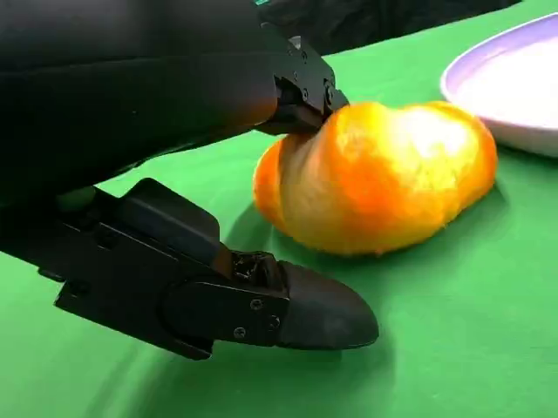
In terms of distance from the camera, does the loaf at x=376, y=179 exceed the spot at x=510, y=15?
no
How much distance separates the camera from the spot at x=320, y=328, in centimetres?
~8.9 cm
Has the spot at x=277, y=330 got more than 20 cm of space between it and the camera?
no
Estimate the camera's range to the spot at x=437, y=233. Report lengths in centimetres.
~13.5 cm
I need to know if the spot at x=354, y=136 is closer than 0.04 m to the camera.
no
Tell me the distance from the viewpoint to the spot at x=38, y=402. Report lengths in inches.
~5.1 in
